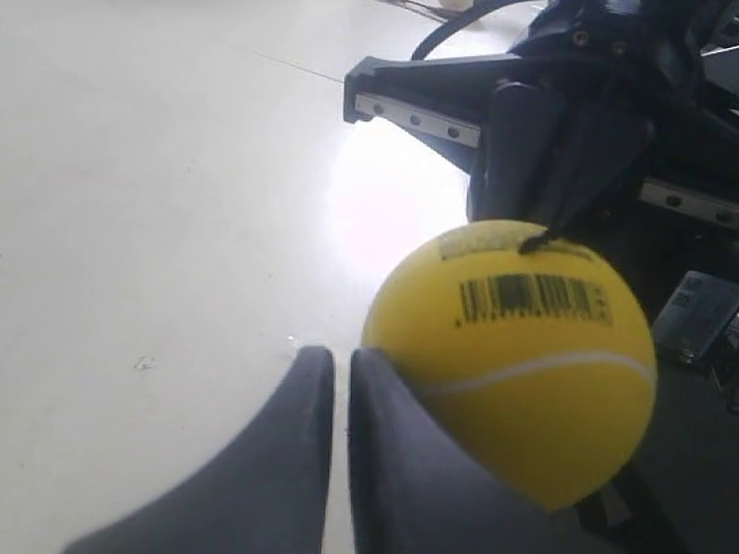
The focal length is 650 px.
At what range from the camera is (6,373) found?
12.79 inches

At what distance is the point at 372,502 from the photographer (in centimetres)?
7.6

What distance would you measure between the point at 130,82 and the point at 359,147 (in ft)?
0.772

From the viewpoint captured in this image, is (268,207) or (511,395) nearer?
(511,395)

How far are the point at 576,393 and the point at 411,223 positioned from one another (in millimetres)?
424

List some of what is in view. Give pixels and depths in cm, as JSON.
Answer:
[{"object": "ball", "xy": [515, 354], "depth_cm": 12.4}]

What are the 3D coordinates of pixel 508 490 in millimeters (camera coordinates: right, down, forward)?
(15, 23, 74)

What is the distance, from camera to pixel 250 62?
2.485ft

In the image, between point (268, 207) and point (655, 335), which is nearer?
point (655, 335)

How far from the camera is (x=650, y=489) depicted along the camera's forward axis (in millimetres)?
373

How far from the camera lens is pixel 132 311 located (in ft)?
1.247

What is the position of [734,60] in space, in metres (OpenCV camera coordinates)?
(0.210, -0.125, 0.382)

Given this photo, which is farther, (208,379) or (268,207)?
(268,207)

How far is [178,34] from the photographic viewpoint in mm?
777

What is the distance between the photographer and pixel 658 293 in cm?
41.9

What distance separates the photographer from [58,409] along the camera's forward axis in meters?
0.317

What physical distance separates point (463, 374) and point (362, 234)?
388 millimetres

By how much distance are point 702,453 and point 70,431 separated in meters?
0.344
